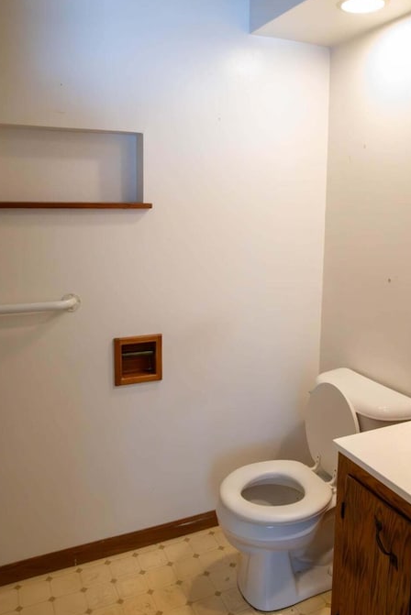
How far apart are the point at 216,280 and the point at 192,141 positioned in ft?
1.96

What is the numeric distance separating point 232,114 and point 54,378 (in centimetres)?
129

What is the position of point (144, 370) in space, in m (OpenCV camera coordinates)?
(-0.25, 0.26, 2.19)

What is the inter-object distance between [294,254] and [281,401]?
0.71m

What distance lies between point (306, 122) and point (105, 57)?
3.02 ft

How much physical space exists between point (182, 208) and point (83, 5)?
32.6 inches

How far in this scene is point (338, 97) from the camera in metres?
2.17

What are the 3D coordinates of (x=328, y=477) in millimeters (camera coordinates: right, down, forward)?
(503, 682, 2106)

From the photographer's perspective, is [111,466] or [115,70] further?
[111,466]

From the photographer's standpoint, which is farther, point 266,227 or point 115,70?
point 266,227

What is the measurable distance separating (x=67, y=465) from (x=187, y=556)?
65 centimetres

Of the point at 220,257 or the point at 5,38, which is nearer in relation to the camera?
the point at 5,38

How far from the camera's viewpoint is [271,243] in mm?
2284

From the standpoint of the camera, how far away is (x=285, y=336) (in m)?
2.41

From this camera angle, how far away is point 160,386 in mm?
2215

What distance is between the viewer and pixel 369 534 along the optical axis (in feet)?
4.53

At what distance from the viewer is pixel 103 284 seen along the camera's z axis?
2035mm

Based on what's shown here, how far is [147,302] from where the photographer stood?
2.12m

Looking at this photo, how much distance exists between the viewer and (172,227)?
2092 mm

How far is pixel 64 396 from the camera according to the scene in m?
2.07

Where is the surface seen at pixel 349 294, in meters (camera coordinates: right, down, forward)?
(0.64, -0.06, 2.24)
